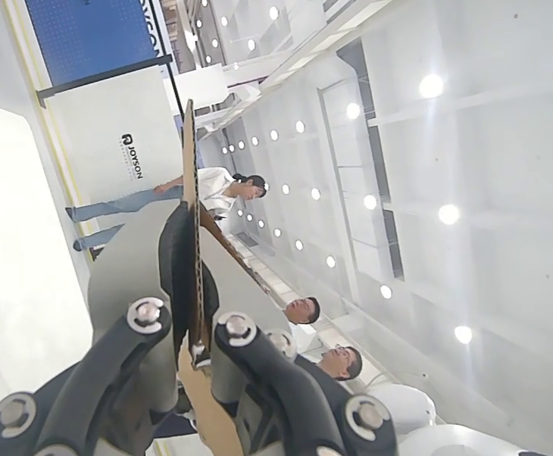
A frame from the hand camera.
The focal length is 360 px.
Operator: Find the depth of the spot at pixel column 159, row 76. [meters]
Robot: 2.95 m
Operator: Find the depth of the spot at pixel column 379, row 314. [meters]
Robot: 5.83 m
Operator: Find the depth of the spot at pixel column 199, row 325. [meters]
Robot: 0.11 m
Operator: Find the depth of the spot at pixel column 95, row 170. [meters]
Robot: 2.93 m
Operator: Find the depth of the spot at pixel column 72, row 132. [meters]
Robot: 2.83 m
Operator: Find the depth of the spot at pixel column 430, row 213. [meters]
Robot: 4.49 m
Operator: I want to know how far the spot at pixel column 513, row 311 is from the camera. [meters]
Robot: 4.06 m
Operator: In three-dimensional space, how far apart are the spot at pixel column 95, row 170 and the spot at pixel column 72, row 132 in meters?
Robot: 0.38 m
